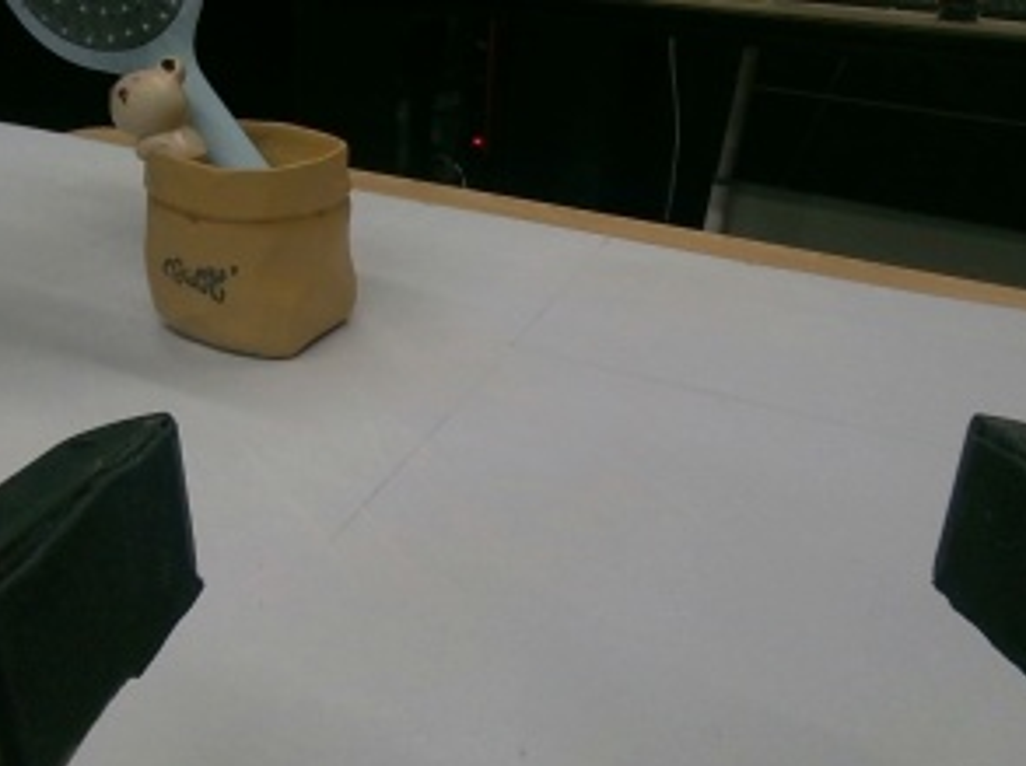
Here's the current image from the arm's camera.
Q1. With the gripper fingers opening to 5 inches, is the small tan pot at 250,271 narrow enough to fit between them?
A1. yes

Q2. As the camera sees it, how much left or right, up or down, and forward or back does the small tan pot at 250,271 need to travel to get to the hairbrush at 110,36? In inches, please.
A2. 1.9 inches left, 3.3 inches up, 0.3 inches back

